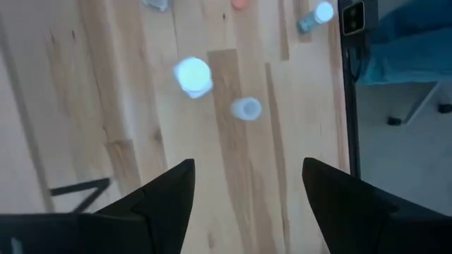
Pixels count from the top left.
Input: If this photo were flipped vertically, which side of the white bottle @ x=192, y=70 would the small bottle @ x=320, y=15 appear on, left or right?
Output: Right
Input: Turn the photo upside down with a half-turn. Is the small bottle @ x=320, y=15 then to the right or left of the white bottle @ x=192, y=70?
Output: Left
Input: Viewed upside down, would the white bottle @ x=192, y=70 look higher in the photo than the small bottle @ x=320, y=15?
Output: Yes
